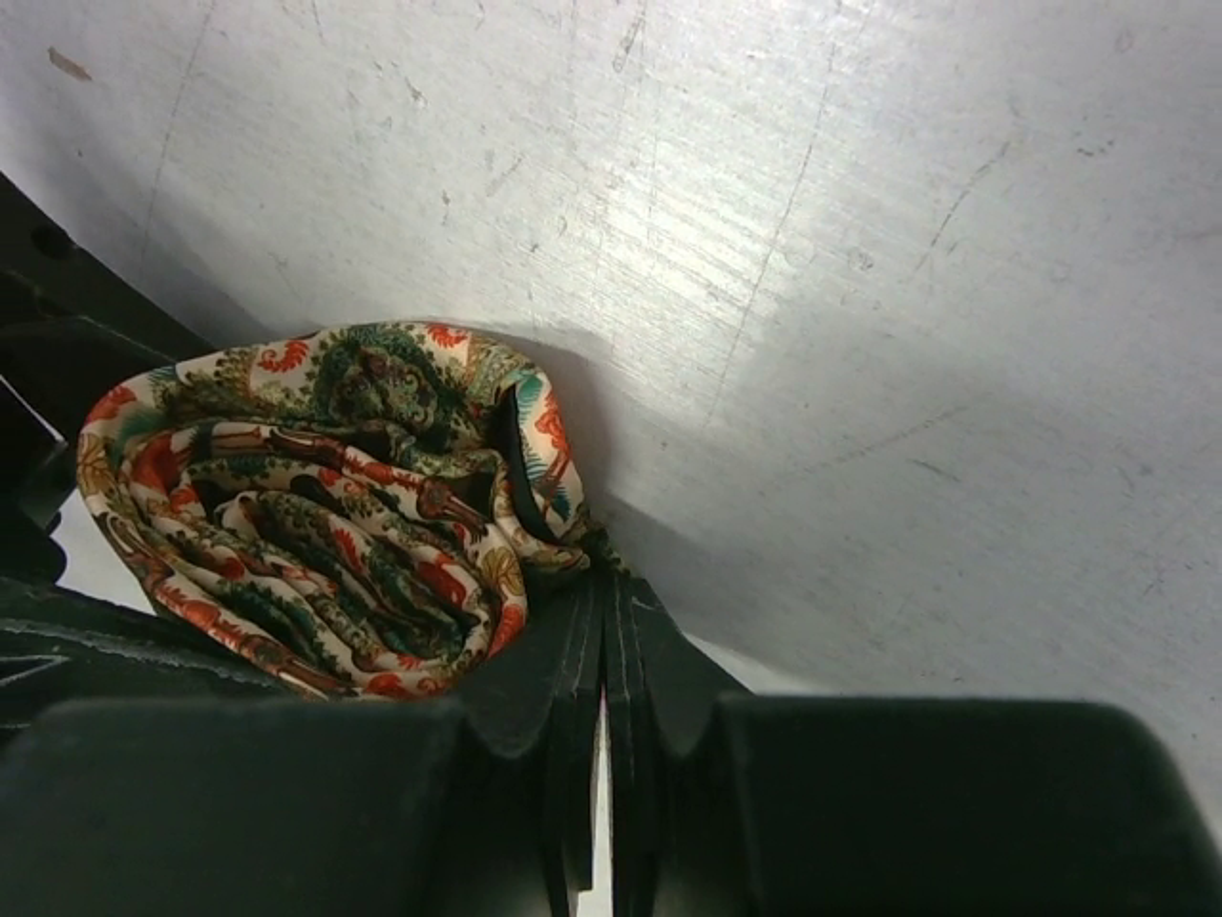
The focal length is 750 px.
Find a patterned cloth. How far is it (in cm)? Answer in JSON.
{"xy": [350, 501], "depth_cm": 14.3}
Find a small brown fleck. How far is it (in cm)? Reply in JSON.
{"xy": [62, 62], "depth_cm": 15.5}
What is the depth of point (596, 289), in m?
0.12
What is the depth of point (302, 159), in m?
0.14
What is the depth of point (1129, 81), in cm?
8.1
